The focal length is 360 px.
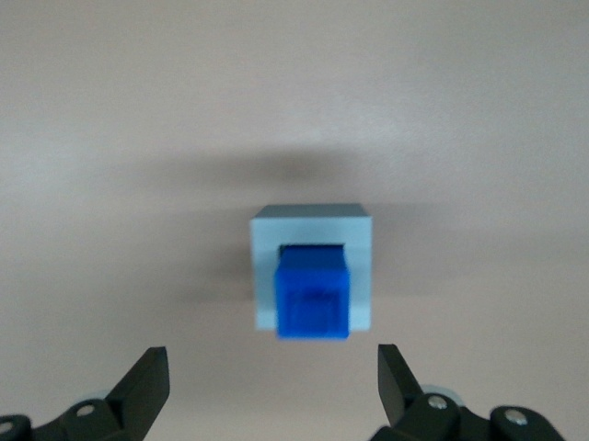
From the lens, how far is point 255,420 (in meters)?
0.389

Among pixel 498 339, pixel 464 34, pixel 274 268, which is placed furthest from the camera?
pixel 498 339

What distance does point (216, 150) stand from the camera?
1.123 feet

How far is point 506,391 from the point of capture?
1.200ft

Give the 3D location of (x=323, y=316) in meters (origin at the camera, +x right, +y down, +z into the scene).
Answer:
(0.015, 0.060, 0.221)

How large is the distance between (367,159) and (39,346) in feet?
1.344

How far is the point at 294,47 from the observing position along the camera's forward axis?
32.2 cm

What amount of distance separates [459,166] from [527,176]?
6.4 cm

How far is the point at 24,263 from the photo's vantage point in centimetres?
37.5

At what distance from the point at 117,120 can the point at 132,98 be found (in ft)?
0.086

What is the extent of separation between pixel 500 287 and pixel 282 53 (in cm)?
30.7

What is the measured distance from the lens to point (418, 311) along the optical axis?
0.357 metres

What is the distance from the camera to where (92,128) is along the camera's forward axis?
1.135 ft

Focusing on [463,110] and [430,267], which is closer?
[463,110]

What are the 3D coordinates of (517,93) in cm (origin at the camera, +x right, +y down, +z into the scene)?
(19.8, -11.6, 31.7)

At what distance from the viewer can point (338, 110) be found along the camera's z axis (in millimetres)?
329

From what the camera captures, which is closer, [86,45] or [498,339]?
[86,45]

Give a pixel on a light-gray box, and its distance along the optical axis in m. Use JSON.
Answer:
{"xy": [313, 231], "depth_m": 0.271}
